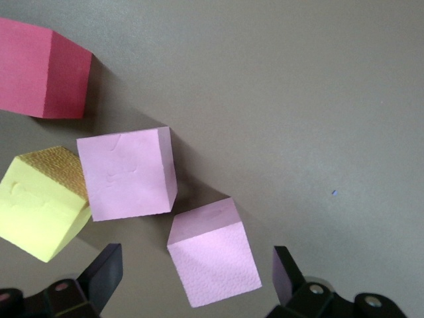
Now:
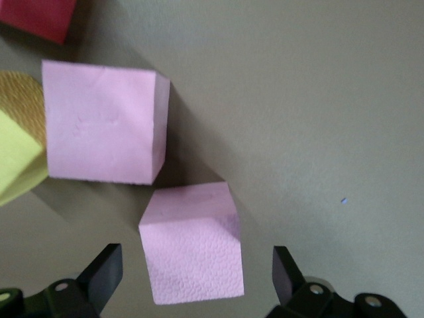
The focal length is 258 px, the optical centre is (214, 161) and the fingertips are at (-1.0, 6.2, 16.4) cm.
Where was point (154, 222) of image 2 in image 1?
[178, 241]
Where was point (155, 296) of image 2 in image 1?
[191, 301]
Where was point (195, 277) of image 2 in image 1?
[219, 279]
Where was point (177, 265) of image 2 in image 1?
[203, 272]
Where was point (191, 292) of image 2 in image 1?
[218, 292]
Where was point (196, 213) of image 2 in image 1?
[210, 227]
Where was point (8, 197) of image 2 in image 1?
[65, 242]
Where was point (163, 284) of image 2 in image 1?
[195, 289]
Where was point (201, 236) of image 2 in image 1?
[217, 245]
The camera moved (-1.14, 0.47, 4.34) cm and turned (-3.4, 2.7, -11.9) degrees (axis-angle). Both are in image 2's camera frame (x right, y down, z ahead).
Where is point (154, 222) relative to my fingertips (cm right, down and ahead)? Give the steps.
In image 1: (178, 241)
Lens distortion: small
With the camera's turn undone = (178, 241) rotated by (3.4, -2.7, 11.9) degrees = (152, 215)
Disparity in y = 215 - 222 = -7 px, too small to triangulate
Estimated depth ~ 15.1 cm
Right of the camera = (x - centre x) * depth / focal length = (154 - 214) * 15.1 / 258 = -3.5 cm
Down from the camera = (y - centre y) * depth / focal length = (222 - 161) * 15.1 / 258 = 3.6 cm
Offset = (right, down, depth) - fingertips = (-3.5, 3.6, 15.1) - (-1.0, 6.2, 16.4) = (-2.5, -2.6, -1.3) cm
Between the fingers? no
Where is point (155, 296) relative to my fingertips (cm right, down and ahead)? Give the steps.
In image 1: (191, 301)
Lens distortion: small
With the camera's turn undone = (191, 301) rotated by (3.4, -2.7, 11.9) degrees = (153, 274)
Disparity in y = 274 - 296 = -22 px
Pixels from centre = 274 - 161 = 113 px
Depth = (focal length * move down - pixels from centre * move ahead) / disparity = (258 * 0.47 - 113 * 4.34) / (-22) = (121.26 - 490.42) / (-22) = -369.16 / (-22) = 16.8 cm
Right of the camera = (x - centre x) * depth / focal length = (155 - 214) * 16.8 / 258 = -3.8 cm
Down from the camera = (y - centre y) * depth / focal length = (296 - 161) * 16.8 / 258 = 8.8 cm
Offset = (right, down, depth) - fingertips = (-3.8, 8.8, 16.8) - (-1.0, 6.2, 16.4) = (-2.8, 2.6, 0.4) cm
Between the fingers? no
